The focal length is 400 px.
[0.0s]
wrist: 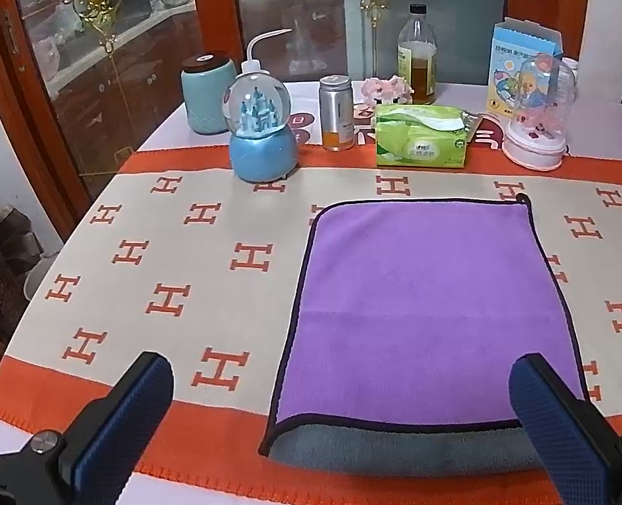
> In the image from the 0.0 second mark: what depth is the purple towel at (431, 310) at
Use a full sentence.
The z-distance from the camera to the purple towel at (431, 310) is 15.4 in.
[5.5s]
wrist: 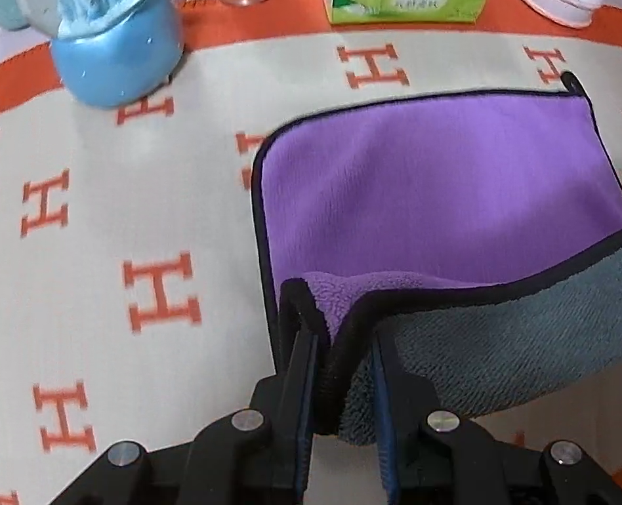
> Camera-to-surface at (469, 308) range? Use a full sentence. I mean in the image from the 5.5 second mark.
The range from the camera to the surface at (469, 308) is 5.2 in.
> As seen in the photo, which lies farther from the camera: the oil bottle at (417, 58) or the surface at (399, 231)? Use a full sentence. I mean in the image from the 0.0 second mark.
Between the surface at (399, 231) and the oil bottle at (417, 58), the one that lies farther from the camera is the oil bottle at (417, 58).
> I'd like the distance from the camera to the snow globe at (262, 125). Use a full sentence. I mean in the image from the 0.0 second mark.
Relative to the camera, the snow globe at (262, 125) sits at a depth of 21.4 in.
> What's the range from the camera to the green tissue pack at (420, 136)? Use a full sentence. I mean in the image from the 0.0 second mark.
The green tissue pack at (420, 136) sits 21.2 in from the camera.
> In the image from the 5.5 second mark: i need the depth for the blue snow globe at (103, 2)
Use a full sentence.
The z-distance from the camera to the blue snow globe at (103, 2) is 7.8 in.
